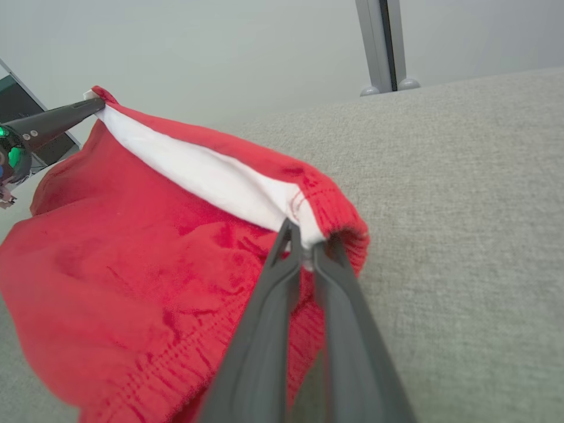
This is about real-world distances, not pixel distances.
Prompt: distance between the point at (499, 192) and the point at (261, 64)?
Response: approximately 54.4 cm

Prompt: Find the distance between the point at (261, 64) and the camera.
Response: approximately 57.2 cm

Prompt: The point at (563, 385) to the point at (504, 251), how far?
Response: approximately 5.1 cm

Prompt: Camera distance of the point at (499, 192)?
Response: approximately 13.0 cm

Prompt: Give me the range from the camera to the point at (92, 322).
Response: approximately 16.0 cm

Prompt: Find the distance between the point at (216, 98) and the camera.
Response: approximately 66.7 cm

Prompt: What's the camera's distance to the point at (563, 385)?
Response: approximately 7.6 cm

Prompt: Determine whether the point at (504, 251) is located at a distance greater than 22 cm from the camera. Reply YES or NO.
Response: NO

